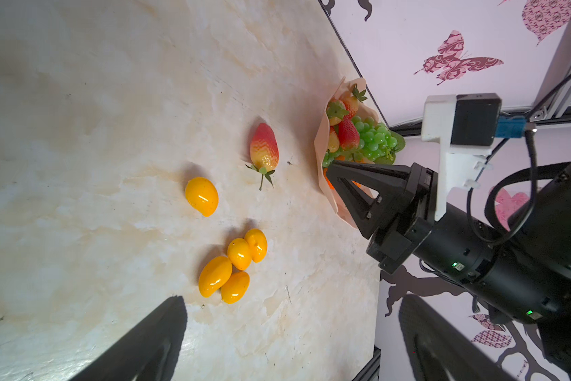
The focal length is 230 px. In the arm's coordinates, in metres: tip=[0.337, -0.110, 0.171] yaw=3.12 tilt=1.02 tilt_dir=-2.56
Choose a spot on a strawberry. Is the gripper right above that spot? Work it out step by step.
Strawberry: pixel (263, 149)
Going straight down, the gripper lands at: (138, 252)
Error right in the image: about 0.121 m
Error up in the image: about 0.095 m
Image right, in the arm's axes = (cos(yaw), sin(yaw)) = (cos(3.12), sin(3.12)) = (-1.000, 0.022)
Image up, in the arm's axes = (-sin(yaw), cos(yaw)) = (-0.022, -1.000)
Move = error right * image right + error up * image up = 0.121 * (-1.000, 0.022) + 0.095 * (-0.022, -1.000) = (-0.123, -0.092) m
New position = tip + move = (0.337, -0.110) + (-0.123, -0.092) = (0.214, -0.202) m
Length of the move = sqrt((-0.123)^2 + (-0.092)^2) = 0.154 m
Lined up (within 0.02 m)? 0.154 >= 0.02, so no
